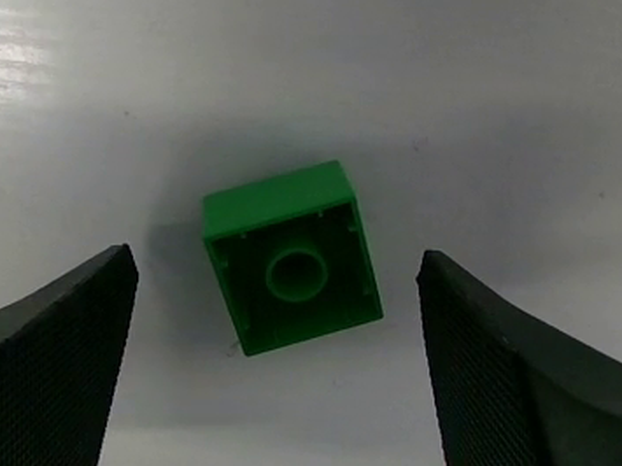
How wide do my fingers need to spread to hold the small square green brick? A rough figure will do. 3 centimetres
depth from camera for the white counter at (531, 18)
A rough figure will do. 15 centimetres
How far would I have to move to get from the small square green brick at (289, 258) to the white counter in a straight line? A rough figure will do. 7 centimetres
